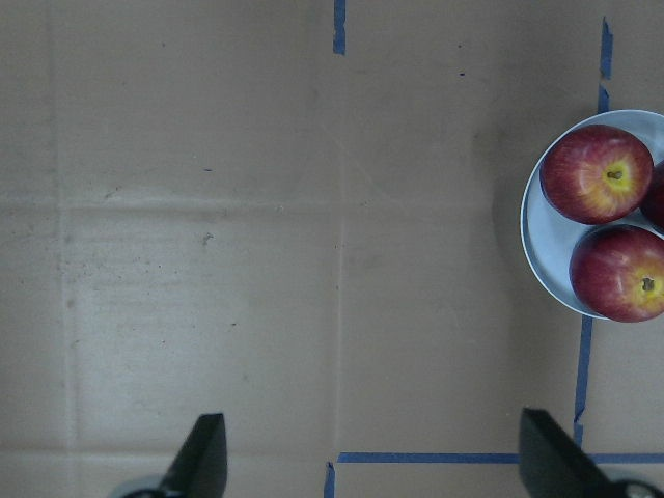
### How much does the wrist need to advance for the fingertips to be even with the apple @ column 596, row 173? Give it in meters.
0.21

### What left-right and up-down translation of the end effector aligns it with the apple @ column 596, row 173, leaving depth alone? Give it in meters. Use signs: + is right and down.
0.18, -0.09

